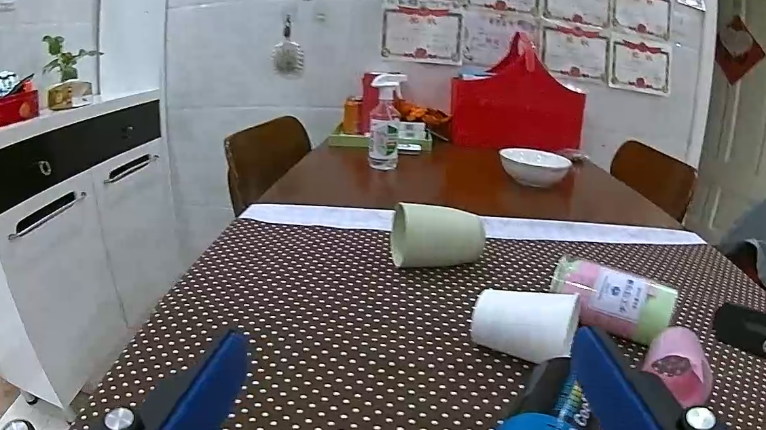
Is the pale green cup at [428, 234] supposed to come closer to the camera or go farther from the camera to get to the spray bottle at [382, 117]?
Farther.
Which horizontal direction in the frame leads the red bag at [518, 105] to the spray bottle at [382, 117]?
Left.
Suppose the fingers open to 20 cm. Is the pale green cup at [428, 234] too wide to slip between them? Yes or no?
No.
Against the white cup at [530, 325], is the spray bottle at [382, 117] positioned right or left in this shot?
Left.
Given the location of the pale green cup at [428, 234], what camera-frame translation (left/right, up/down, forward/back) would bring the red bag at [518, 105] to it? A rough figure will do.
31 cm to the left; 35 cm down; 71 cm back.
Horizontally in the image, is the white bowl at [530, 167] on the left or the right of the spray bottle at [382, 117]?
Right.
